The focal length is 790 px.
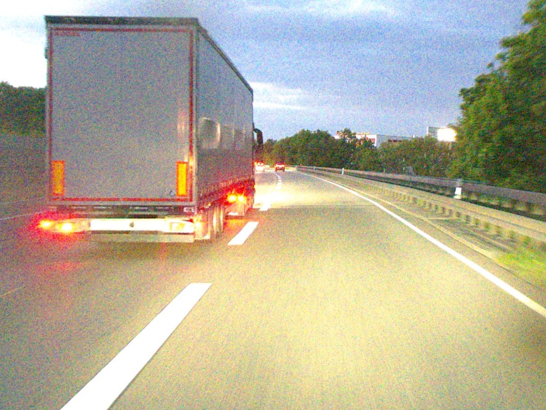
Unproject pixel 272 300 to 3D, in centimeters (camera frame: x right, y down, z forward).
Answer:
(-1, 108, 945)

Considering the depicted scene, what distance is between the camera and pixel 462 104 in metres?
38.3

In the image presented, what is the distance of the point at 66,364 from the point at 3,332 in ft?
5.36

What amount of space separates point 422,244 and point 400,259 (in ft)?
9.51

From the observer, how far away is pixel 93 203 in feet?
40.2

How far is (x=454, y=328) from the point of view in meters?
7.75

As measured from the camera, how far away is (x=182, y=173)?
12.3 metres

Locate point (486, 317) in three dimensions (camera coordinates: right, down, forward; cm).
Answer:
(226, 114, 829)

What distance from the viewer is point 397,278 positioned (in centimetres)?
1123

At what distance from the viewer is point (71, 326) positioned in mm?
8145

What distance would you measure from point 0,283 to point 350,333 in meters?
5.82

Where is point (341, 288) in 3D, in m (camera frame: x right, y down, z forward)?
(0.89, 1.04, 10.33)

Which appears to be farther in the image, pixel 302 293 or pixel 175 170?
pixel 175 170

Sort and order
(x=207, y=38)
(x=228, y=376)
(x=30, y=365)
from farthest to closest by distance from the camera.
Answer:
(x=207, y=38), (x=30, y=365), (x=228, y=376)

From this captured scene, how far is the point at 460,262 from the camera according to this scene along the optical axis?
1296 cm

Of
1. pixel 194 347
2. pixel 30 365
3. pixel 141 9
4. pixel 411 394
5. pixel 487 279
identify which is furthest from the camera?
pixel 141 9

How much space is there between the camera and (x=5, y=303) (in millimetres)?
9400

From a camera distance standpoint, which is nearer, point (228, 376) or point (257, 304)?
point (228, 376)

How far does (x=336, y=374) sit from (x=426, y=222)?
1707 cm

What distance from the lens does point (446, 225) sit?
2022 centimetres

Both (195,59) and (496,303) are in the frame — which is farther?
(195,59)

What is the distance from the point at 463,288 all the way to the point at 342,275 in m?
2.01

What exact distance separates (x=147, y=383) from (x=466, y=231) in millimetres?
13886
